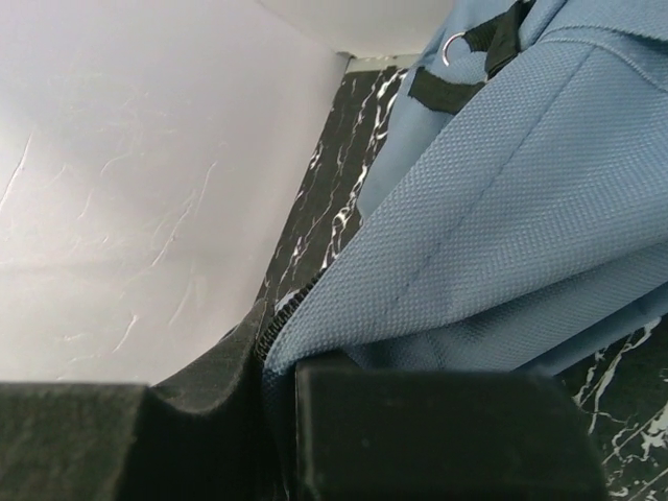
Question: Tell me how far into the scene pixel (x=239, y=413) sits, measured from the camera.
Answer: 60 mm

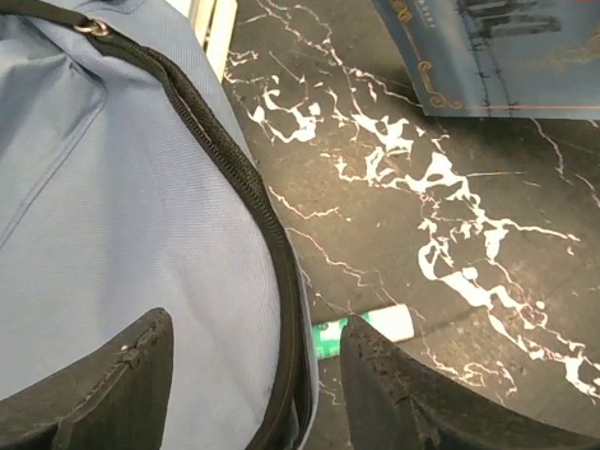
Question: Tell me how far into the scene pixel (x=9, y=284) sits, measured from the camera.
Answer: 279 mm

